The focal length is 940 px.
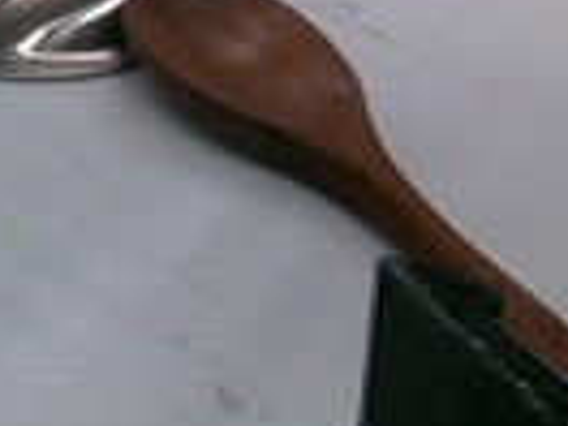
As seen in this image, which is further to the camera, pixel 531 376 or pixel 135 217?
pixel 135 217

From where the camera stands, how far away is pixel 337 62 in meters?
0.334

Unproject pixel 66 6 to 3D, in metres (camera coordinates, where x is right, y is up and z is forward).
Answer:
(-0.077, 0.073, 0.328)

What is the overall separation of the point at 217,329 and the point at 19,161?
80 mm

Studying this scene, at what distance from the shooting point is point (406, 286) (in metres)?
0.107

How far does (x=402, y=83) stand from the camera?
362 millimetres

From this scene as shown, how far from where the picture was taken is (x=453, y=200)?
0.321 metres

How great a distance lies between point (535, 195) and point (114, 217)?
0.146m

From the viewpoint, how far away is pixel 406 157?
331 millimetres

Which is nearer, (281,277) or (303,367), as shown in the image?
(303,367)

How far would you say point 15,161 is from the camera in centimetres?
27.4

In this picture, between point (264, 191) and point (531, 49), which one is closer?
point (264, 191)

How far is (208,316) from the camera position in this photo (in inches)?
9.98

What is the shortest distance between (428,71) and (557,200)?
0.233 ft

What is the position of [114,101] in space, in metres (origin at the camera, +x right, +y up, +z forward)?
(-0.056, 0.037, 0.307)

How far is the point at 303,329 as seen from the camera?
0.855ft

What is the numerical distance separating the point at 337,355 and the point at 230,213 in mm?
56

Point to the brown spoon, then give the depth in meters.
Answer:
(277, 92), 0.311 meters
